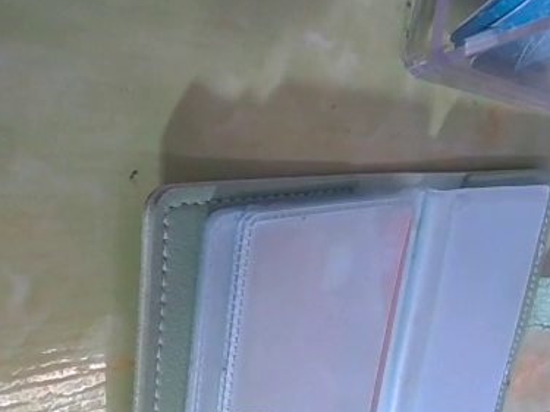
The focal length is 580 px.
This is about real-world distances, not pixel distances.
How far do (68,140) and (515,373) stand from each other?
0.690 ft

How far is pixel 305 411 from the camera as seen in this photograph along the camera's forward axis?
0.14 meters

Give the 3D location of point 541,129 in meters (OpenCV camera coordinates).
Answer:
(0.089, -0.025, 0.199)

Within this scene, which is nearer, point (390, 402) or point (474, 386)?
point (390, 402)

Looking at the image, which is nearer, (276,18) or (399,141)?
(276,18)

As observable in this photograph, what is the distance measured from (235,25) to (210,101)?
0.60 inches

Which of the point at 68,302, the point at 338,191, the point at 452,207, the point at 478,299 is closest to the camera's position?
the point at 68,302

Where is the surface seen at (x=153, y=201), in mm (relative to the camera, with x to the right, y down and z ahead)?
(-23, -1, 106)

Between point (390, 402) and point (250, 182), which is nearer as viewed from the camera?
point (250, 182)

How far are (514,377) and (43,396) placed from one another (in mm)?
197

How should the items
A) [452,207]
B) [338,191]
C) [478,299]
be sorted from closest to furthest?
[338,191] < [452,207] < [478,299]

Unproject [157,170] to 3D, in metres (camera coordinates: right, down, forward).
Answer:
(-0.022, -0.007, 0.108)

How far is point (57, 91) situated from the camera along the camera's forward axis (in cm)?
9.2

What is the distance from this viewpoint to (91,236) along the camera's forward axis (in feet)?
0.34

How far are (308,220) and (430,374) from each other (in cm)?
8.0

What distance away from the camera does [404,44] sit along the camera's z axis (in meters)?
0.14

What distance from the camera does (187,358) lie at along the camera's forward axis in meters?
0.12

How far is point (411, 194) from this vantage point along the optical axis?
5.77 inches

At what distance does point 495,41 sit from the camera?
0.437 ft

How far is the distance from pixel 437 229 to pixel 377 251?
0.083ft

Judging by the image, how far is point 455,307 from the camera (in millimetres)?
174

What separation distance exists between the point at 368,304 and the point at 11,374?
0.278 feet

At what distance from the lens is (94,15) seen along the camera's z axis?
0.306ft
